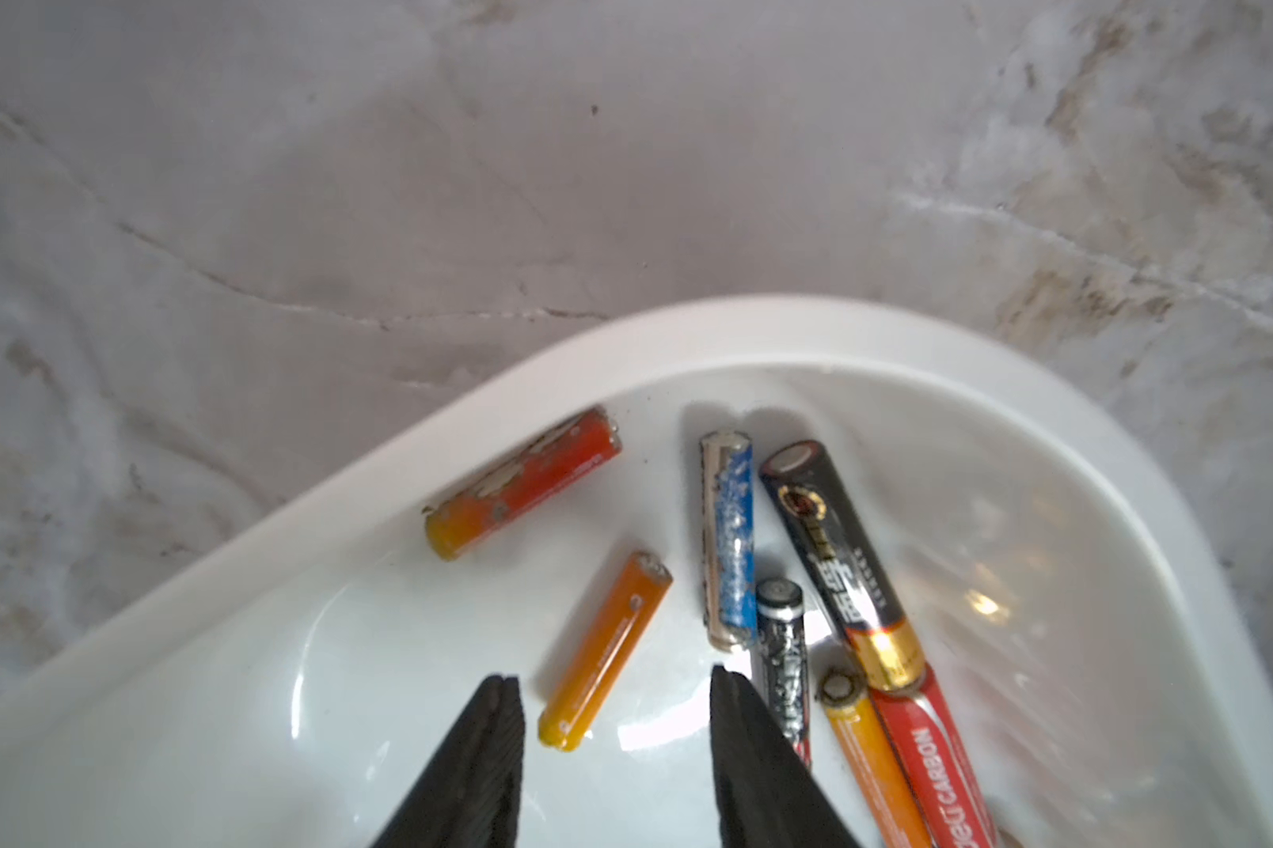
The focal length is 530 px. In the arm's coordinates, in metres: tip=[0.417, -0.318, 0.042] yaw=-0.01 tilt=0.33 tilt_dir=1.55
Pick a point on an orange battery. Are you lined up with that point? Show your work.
Orange battery: pixel (640, 585)
Spot straight below the gripper: (619, 626)
Error right in the image ≈ 0.005 m
Error up in the image ≈ 0.009 m
Image right, in the arm's axes = (cos(yaw), sin(yaw)) = (cos(-0.01), sin(-0.01)) = (1.000, -0.010)
Image up, in the arm's axes = (-sin(yaw), cos(yaw)) = (0.010, 1.000)
Move = error right × image right + error up × image up = 0.005 × (1.000, -0.010) + 0.009 × (0.010, 1.000) = (0.005, 0.009) m
Target = tip + move = (0.417, -0.318) + (0.005, 0.009) = (0.422, -0.309) m
Length of the move = √(0.005² + 0.009²) = 0.010 m
Lined up (within 0.02 m)? 0.010 < 0.02, so yes
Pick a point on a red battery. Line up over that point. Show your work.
Red battery: pixel (915, 713)
Spot straight below the gripper: (619, 626)
Error right in the image ≈ 0.063 m
Error up in the image ≈ -0.014 m
Image right, in the arm's axes = (cos(yaw), sin(yaw)) = (cos(-0.01), sin(-0.01)) = (1.000, -0.010)
Image up, in the arm's axes = (-sin(yaw), cos(yaw)) = (0.010, 1.000)
Move = error right × image right + error up × image up = 0.063 × (1.000, -0.010) + (-0.014) × (0.010, 1.000) = (0.063, -0.015) m
Target = tip + move = (0.417, -0.318) + (0.063, -0.015) = (0.480, -0.333) m
Length of the move = √(0.063² + (-0.015)²) = 0.065 m
Lined up before moving (within 0.02 m)? 0.065 ≥ 0.02, so no
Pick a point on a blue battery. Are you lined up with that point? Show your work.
Blue battery: pixel (725, 447)
Spot straight below the gripper: (619, 626)
Error right in the image ≈ 0.023 m
Error up in the image ≈ 0.038 m
Image right, in the arm's axes = (cos(yaw), sin(yaw)) = (cos(-0.01), sin(-0.01)) = (1.000, -0.010)
Image up, in the arm's axes = (-sin(yaw), cos(yaw)) = (0.010, 1.000)
Move = error right × image right + error up × image up = 0.023 × (1.000, -0.010) + 0.038 × (0.010, 1.000) = (0.023, 0.038) m
Target = tip + move = (0.417, -0.318) + (0.023, 0.038) = (0.440, -0.280) m
Length of the move = √(0.023² + 0.038²) = 0.044 m
Lined up (within 0.02 m)? 0.044 ≥ 0.02, so no
